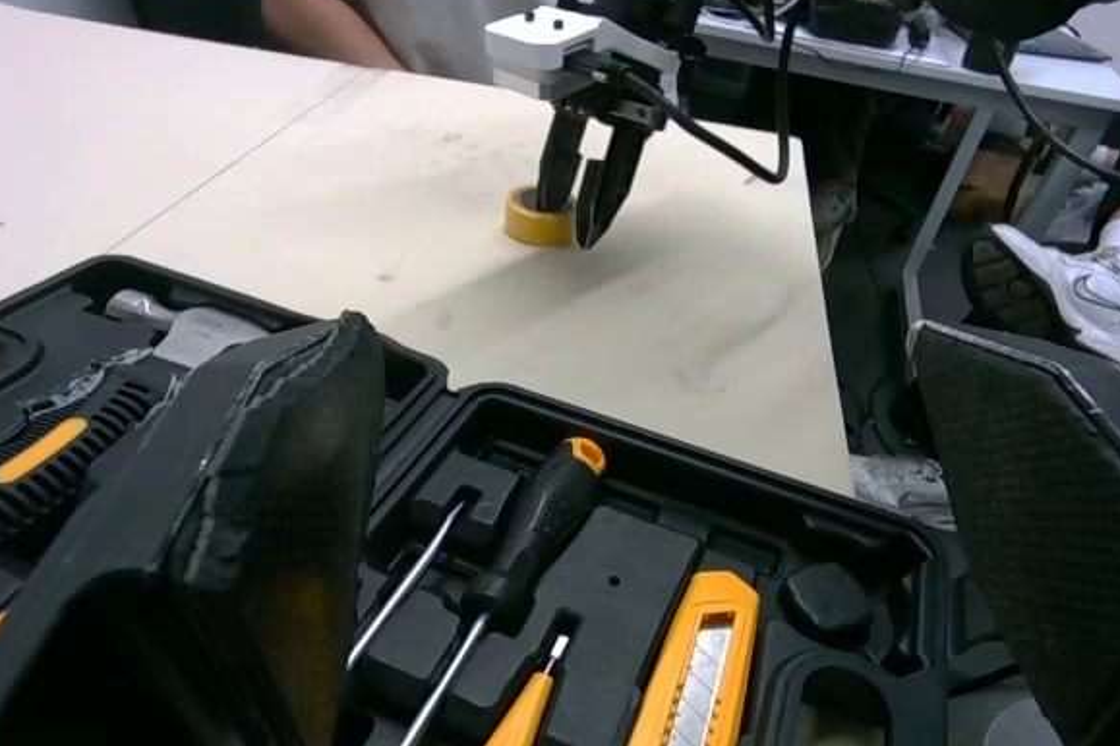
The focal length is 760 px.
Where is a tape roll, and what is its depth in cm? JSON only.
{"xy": [538, 229], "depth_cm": 45.5}
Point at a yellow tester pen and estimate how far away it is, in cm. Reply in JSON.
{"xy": [685, 735], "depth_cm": 21.0}
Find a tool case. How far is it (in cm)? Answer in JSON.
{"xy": [848, 580], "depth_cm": 26.1}
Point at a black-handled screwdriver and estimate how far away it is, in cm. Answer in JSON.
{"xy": [556, 503], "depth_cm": 26.4}
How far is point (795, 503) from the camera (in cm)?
27.5
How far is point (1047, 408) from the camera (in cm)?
7.1
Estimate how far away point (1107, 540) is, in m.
0.063
